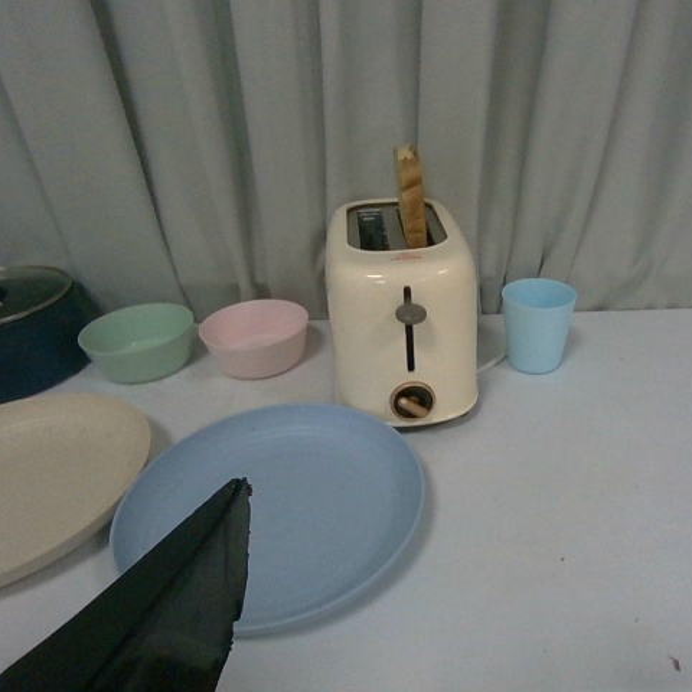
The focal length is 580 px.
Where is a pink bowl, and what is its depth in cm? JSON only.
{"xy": [264, 330], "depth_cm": 68.3}
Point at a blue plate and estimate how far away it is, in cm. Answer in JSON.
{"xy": [335, 476], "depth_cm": 47.9}
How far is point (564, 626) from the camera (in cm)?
36.6
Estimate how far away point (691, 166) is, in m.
0.62
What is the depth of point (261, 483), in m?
0.47
